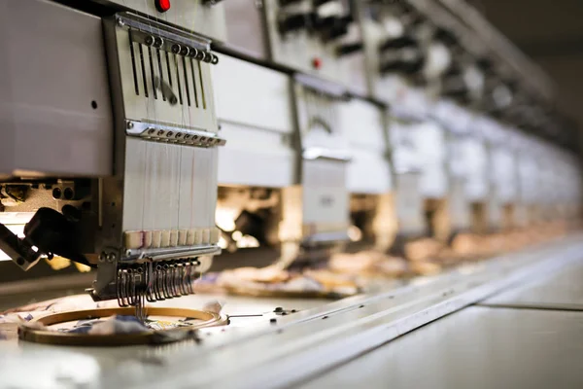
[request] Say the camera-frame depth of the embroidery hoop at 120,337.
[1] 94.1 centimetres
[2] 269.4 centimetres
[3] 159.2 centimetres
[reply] [1]
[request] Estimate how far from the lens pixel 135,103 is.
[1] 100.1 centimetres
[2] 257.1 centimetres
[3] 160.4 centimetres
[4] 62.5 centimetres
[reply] [1]
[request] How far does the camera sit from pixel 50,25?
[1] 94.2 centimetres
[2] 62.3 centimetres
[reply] [1]
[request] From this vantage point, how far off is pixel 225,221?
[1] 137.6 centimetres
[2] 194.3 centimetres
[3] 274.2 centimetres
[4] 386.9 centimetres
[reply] [1]
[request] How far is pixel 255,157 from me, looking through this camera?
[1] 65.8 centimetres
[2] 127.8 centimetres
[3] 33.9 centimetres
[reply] [2]
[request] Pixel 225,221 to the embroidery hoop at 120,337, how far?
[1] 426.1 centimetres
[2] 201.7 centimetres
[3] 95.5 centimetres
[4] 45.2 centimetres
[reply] [4]
